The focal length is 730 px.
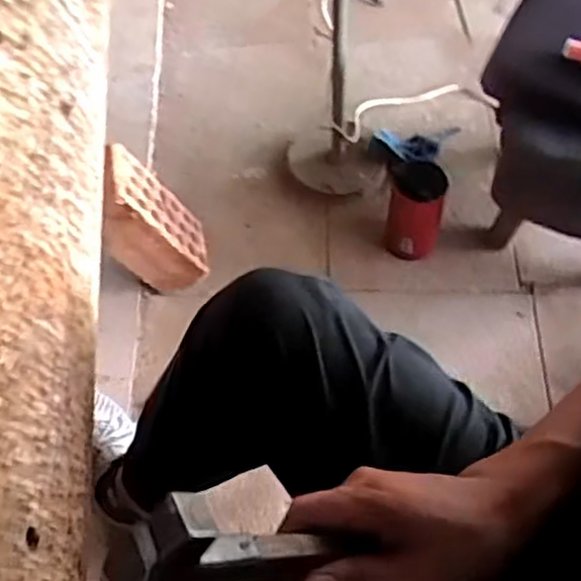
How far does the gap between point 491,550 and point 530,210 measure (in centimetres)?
78.0

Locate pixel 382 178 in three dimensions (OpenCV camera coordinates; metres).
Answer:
(0.153, -0.186, 1.232)

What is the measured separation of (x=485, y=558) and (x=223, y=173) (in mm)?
1033

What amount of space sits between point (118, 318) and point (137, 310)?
3.3 cm

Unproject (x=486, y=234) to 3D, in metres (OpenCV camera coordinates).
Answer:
(0.311, -0.087, 1.167)

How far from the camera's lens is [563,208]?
1053 millimetres

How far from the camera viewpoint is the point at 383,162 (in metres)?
1.240

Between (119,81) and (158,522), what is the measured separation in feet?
3.966

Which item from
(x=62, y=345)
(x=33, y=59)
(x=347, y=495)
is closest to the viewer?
(x=347, y=495)

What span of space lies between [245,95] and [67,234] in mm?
866

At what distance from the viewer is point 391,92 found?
1360mm

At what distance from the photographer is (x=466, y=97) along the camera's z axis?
1.338m

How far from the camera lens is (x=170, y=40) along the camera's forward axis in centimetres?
144.5

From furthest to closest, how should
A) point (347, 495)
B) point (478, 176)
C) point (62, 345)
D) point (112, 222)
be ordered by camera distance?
1. point (478, 176)
2. point (112, 222)
3. point (62, 345)
4. point (347, 495)

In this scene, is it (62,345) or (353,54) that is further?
(353,54)

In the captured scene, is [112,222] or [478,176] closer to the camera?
[112,222]

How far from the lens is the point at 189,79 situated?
1428 millimetres

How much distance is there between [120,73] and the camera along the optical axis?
1.382 metres

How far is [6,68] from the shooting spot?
0.614 metres

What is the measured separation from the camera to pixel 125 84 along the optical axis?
4.537 ft

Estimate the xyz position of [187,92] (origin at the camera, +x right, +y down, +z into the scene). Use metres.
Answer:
(-0.196, -0.376, 1.421)

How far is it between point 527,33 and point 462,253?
0.331 metres

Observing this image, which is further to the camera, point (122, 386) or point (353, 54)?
point (353, 54)
